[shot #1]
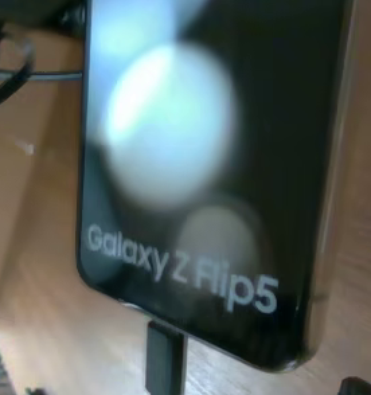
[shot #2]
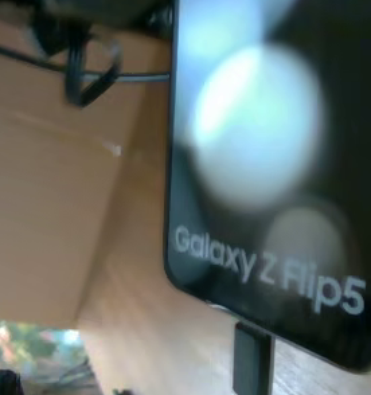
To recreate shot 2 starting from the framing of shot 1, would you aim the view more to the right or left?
Left.

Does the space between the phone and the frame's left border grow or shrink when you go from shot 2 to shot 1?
Shrink.

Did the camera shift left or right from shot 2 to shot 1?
Right.

